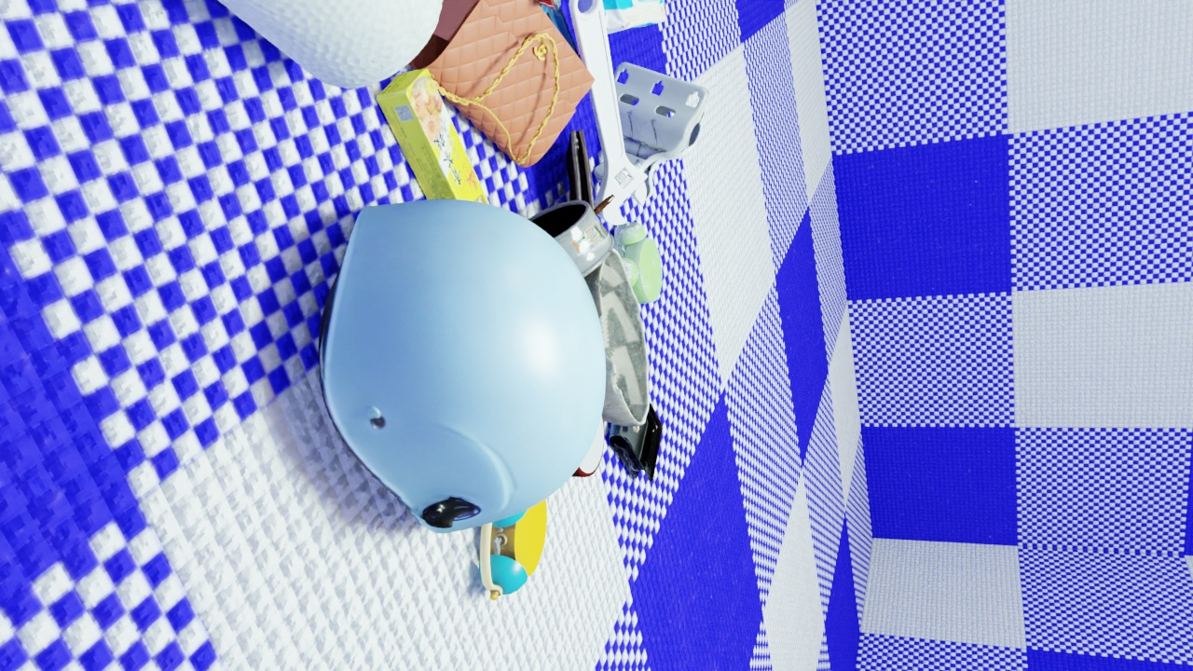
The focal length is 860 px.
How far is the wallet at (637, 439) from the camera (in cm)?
105.1
